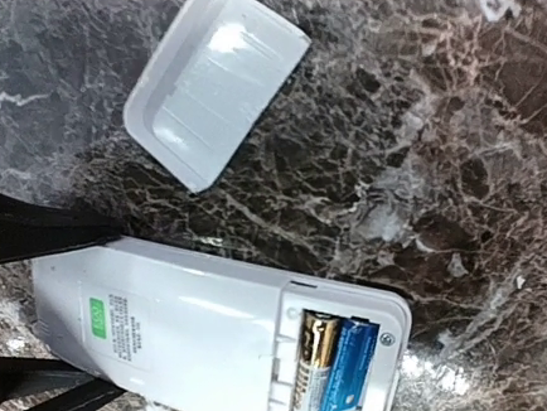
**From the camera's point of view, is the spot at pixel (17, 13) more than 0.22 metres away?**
No.

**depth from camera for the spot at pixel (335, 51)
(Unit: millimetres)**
Roughly 115 millimetres.

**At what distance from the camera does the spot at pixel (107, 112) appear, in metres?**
Roughly 0.145 metres.

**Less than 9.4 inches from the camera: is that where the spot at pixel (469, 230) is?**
Yes.

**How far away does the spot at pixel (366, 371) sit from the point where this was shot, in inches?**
Roughly 4.4 inches.

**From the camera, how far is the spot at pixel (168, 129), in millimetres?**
Roughly 134 millimetres.

